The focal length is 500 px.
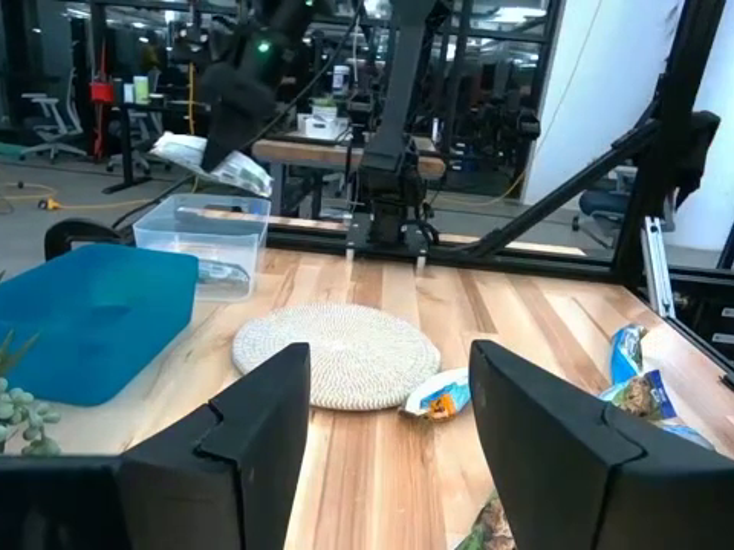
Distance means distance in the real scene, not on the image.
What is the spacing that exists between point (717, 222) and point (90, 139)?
467.9 cm

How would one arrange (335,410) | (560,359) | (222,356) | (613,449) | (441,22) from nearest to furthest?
1. (613,449)
2. (335,410)
3. (222,356)
4. (560,359)
5. (441,22)

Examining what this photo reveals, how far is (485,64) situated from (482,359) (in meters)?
3.989

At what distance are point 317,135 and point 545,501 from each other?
2406mm

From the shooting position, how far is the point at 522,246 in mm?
844

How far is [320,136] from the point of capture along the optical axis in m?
2.344

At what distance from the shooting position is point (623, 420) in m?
0.070

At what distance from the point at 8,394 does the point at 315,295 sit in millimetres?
370

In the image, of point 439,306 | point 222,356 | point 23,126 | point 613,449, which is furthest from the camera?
point 23,126

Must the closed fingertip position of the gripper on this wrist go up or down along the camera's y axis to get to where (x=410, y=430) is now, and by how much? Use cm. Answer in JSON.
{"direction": "down", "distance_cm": 10.0}

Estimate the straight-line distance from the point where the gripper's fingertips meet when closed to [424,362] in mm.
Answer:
368

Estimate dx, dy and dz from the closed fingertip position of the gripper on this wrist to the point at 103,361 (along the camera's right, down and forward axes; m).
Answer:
(-0.200, 0.043, 0.246)

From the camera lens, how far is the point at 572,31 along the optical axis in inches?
140.44

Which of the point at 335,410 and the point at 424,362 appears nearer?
the point at 335,410

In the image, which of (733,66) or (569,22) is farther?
(569,22)

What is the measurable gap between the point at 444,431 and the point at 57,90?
4598 millimetres

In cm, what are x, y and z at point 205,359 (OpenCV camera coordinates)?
(-14.8, 7.8, 44.8)

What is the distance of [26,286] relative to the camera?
1.365ft

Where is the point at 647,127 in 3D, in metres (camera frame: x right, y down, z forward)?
(0.378, -0.199, 0.678)

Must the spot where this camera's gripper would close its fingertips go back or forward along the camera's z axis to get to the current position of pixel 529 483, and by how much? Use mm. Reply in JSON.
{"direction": "back", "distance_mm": 30}

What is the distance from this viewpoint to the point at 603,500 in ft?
0.200

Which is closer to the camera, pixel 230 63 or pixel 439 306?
pixel 230 63

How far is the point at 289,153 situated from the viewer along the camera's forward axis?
224.5cm

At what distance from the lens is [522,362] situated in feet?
0.304

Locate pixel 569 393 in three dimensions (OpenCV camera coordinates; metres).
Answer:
(0.032, 0.019, 0.079)

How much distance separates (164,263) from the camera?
1.643ft

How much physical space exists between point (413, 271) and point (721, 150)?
3.370 metres
